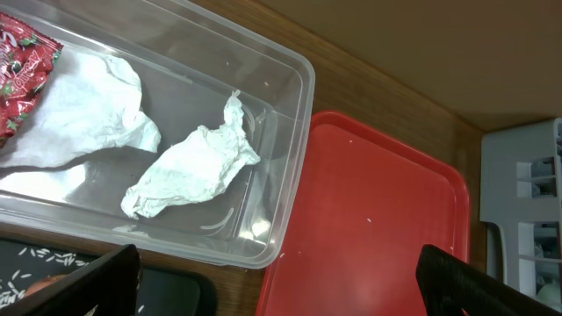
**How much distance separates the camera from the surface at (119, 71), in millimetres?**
It's about 275 mm away.

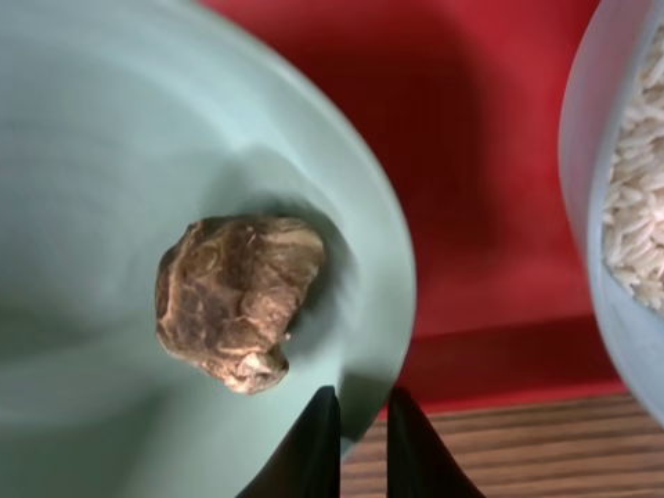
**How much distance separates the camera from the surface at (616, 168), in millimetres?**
It's about 87 mm away.

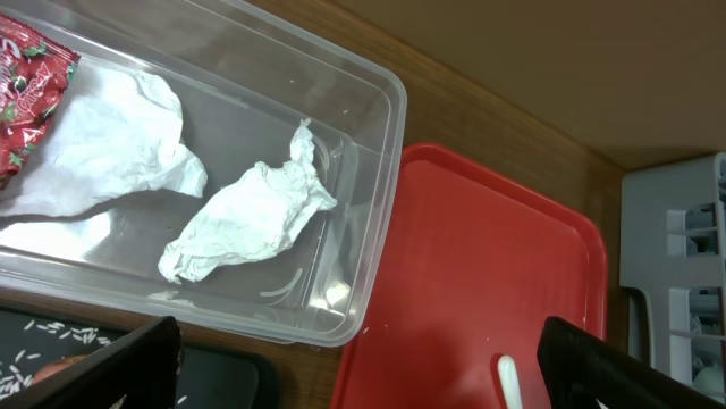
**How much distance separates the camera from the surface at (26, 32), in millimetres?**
It's about 228 mm away.

